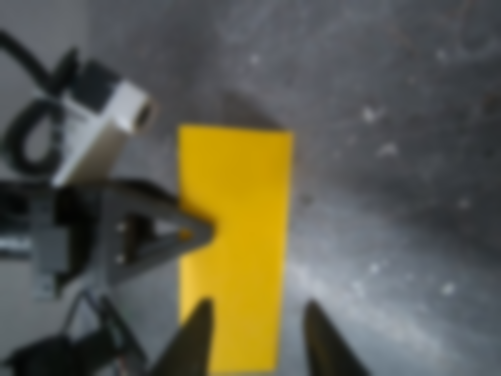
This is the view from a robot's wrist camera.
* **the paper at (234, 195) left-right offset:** Left by 2 cm
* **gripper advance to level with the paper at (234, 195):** 9 cm
